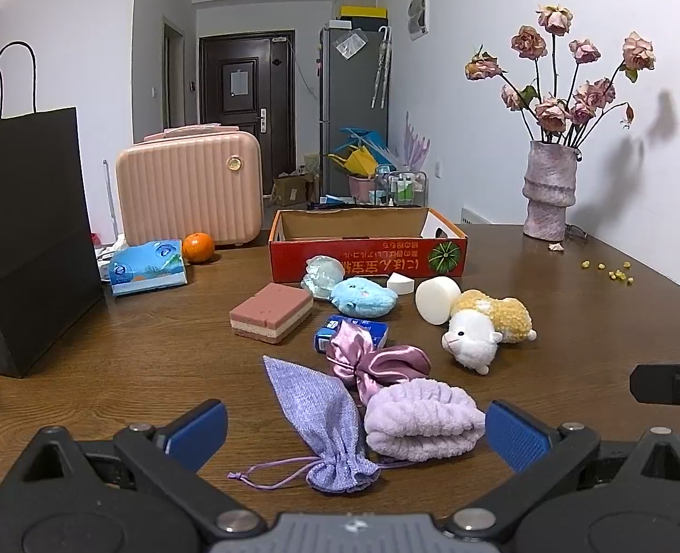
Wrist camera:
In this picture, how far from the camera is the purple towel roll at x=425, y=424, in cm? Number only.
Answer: 29.7
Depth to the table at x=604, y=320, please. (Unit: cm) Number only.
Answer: 53.5
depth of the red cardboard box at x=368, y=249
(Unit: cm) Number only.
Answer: 65.3
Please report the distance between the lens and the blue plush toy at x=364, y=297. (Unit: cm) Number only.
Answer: 53.5
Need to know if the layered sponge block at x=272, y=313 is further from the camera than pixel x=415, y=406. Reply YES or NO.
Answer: YES.
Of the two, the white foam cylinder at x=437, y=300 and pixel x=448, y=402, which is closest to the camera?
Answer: pixel x=448, y=402
